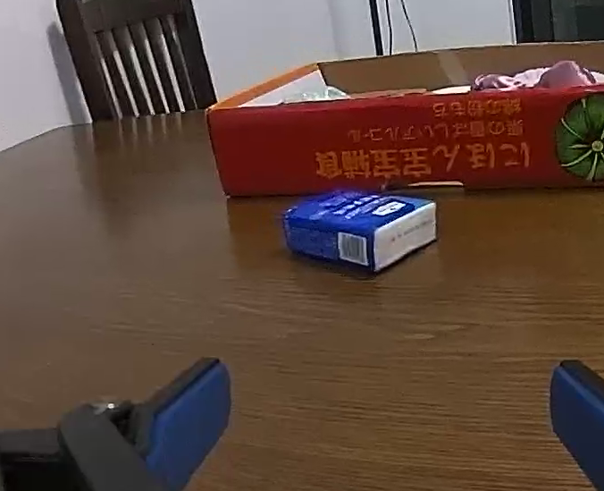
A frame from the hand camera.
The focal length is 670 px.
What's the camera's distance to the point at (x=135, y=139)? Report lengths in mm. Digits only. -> 833
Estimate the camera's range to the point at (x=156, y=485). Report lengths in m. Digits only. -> 0.075
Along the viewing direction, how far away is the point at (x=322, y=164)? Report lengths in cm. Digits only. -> 47.3
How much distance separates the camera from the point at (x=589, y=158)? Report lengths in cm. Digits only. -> 39.6
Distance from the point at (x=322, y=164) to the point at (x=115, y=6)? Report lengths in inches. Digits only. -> 34.0
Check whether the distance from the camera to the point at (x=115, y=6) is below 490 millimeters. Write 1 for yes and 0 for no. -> 0
